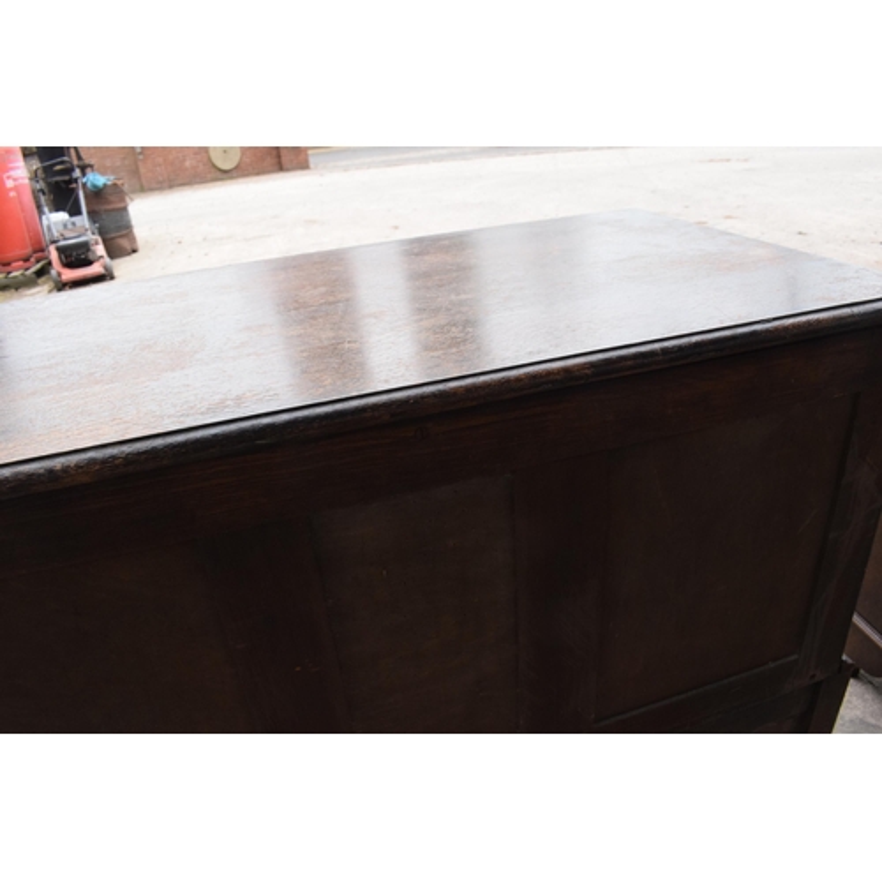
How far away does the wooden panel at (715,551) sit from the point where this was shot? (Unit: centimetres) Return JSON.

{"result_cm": 137.1}

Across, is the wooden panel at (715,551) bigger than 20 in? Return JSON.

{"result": false}

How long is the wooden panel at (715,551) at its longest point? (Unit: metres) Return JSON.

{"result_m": 0.500}

